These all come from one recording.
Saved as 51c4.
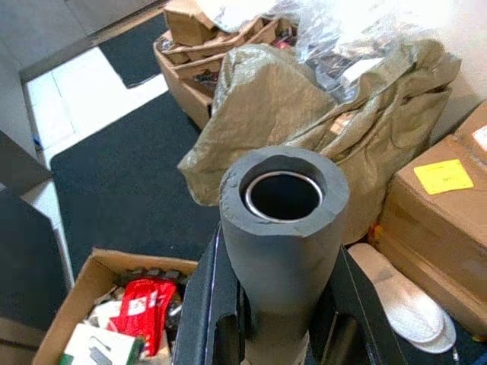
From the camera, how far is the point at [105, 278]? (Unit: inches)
The camera is 33.9 inches from the point at [105, 278].
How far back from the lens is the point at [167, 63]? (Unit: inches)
44.2 inches or so.
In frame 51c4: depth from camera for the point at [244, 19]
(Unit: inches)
Approximately 34.0 inches.
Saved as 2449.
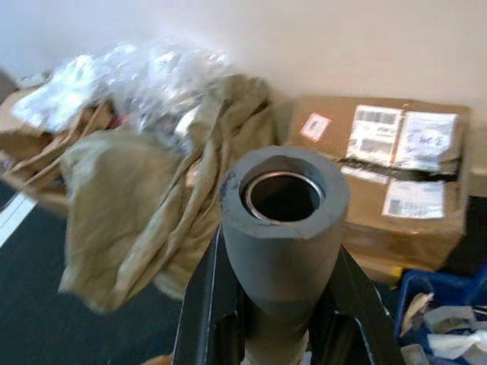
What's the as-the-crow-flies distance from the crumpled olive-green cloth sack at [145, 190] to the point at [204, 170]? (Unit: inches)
The distance is about 5.7 inches.
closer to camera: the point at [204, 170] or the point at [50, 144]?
The point at [204, 170], I think.
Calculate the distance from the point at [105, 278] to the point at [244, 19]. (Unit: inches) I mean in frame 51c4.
Around 32.7 inches.
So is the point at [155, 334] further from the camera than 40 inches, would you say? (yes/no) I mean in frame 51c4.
No.
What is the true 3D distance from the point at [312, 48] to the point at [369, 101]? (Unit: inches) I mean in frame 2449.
Just about 7.3 inches.
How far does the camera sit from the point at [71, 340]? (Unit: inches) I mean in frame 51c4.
About 29.5 inches.
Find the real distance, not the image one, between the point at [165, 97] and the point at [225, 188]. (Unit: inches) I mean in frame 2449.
About 29.2 inches, straight-line.
